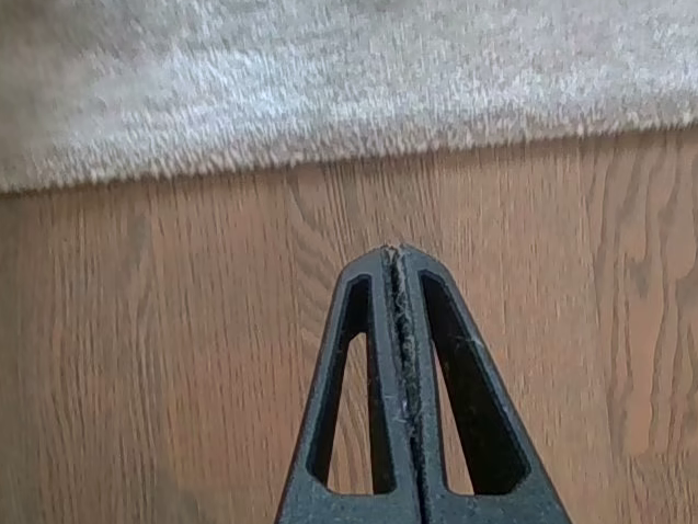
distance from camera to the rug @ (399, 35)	0.611 m
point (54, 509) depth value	0.589 m
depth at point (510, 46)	0.608 m
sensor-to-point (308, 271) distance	0.602 m
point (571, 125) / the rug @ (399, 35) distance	0.164 m
